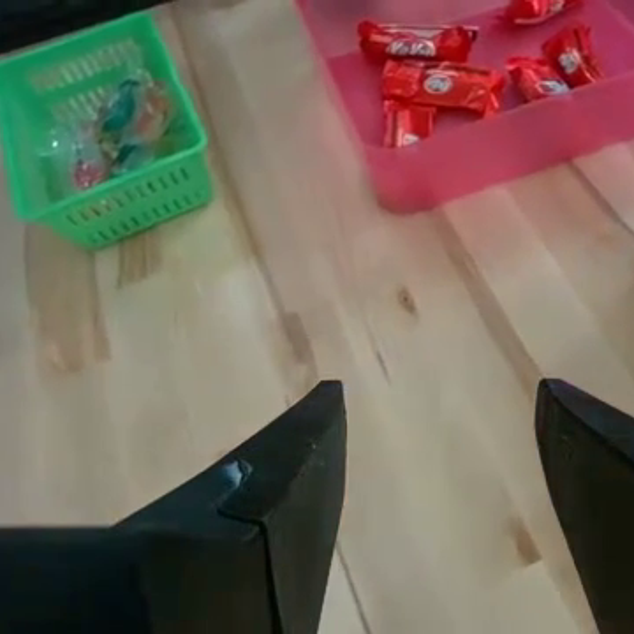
If the red-wrapped candy bar at pixel 567,50 is dragged toward the red candy bar at pixel 388,41, which side of the red-wrapped candy bar at pixel 567,50 leads, left or right?

left

If you scanned the image starting at its right edge, which would you reach last, the red candy bar at pixel 388,41 or the red-wrapped candy bar at pixel 567,50?

the red candy bar

